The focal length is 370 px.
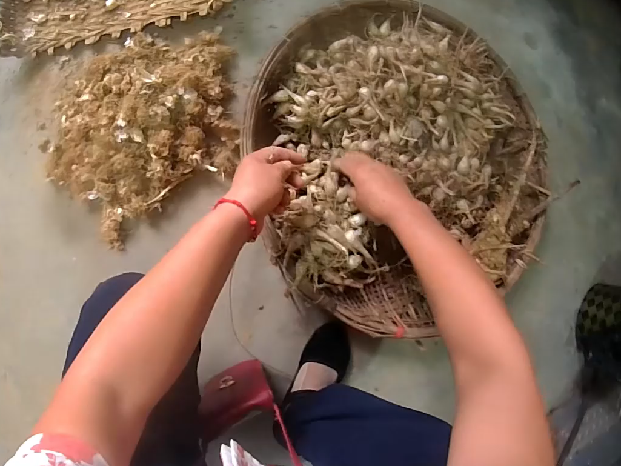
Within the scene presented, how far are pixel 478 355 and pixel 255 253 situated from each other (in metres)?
0.394

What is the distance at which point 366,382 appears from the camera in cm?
65.0

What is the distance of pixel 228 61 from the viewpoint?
0.555 meters

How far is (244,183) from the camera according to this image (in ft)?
1.255

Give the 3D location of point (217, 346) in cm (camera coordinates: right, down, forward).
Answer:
(-15.3, 19.0, 59.0)

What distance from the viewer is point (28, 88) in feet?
1.639

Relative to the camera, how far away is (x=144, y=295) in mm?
289

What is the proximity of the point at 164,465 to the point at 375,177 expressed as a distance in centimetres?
48.3

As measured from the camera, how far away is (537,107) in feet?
2.313

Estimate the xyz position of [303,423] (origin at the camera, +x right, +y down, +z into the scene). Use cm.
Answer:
(-0.4, 27.0, 48.4)

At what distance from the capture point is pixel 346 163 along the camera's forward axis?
52.4 centimetres

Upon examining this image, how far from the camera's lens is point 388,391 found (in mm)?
653

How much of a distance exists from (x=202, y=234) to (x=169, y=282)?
57 mm

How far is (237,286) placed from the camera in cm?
57.5

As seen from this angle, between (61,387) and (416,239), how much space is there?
0.376m

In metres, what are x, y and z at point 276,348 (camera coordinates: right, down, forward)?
(-0.058, 0.200, 0.624)
